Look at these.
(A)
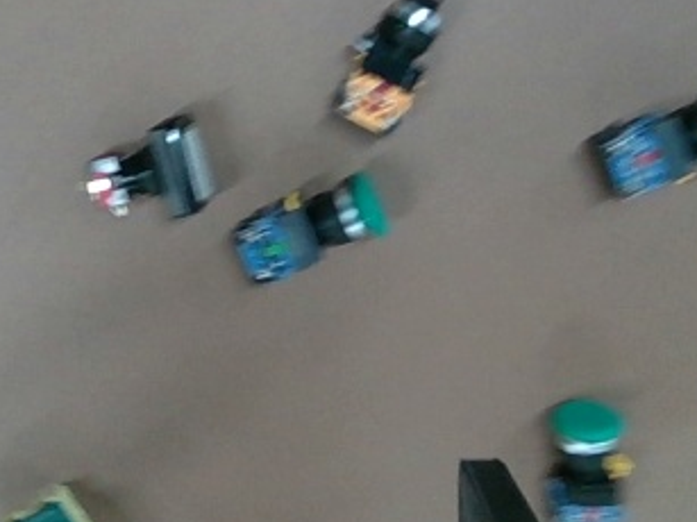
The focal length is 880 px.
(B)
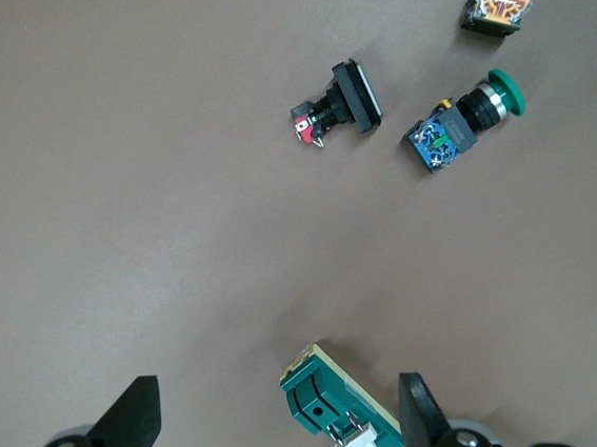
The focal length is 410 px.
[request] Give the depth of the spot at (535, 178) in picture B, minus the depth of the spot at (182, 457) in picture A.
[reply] -22.0 cm
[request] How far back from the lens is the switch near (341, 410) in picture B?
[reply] 33.0 cm
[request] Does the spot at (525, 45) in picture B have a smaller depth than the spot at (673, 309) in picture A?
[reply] yes
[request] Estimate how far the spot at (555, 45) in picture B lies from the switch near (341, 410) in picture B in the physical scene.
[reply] 32.2 cm
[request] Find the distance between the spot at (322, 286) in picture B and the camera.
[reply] 35.4 cm
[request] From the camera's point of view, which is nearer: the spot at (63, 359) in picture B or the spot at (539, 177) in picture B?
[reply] the spot at (539, 177) in picture B
